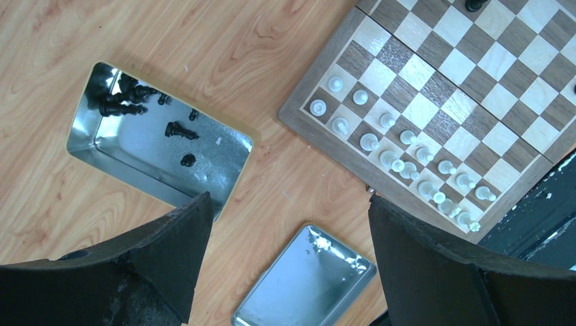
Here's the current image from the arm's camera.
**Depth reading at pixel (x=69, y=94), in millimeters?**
360 millimeters

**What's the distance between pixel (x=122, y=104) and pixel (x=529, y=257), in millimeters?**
549 millimeters

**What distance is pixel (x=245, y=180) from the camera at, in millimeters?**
376 millimeters

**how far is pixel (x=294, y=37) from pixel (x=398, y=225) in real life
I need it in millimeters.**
287 millimeters

